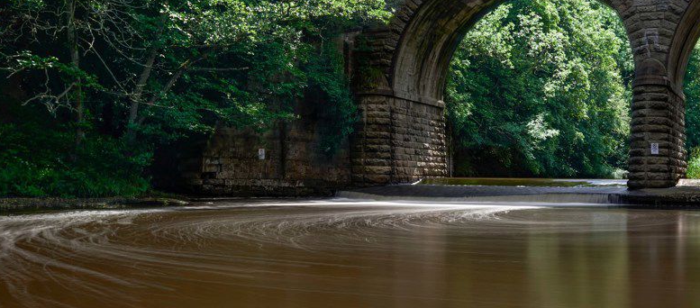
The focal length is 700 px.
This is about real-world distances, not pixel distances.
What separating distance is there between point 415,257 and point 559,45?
20.9 metres

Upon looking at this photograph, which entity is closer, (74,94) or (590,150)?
(74,94)

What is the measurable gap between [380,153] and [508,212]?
8751 mm

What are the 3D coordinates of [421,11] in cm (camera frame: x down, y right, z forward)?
(-344, 175, 1697)

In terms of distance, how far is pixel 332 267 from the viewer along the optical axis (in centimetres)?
337

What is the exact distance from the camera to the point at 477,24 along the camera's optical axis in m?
22.2

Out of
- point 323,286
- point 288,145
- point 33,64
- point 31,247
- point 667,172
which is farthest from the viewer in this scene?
point 288,145

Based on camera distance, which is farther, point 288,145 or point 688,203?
point 288,145

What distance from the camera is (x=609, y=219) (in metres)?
7.80

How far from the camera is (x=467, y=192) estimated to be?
50.6 ft

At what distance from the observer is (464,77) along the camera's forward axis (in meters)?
22.4

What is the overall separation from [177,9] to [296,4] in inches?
88.6

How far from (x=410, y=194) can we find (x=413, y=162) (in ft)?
7.87

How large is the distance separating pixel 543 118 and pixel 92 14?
1530 cm

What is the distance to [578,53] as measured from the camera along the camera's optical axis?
24562mm

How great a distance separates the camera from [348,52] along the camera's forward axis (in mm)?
17798

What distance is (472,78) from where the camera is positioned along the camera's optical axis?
894 inches

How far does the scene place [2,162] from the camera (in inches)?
474

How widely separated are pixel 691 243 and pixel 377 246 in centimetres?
220

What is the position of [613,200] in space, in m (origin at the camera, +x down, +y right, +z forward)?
(0.90, 5.17, 13.19)

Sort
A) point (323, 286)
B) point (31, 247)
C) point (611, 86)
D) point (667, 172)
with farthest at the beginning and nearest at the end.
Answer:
point (611, 86) → point (667, 172) → point (31, 247) → point (323, 286)

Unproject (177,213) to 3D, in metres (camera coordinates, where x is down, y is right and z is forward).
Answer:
(0.74, -2.06, 8.76)
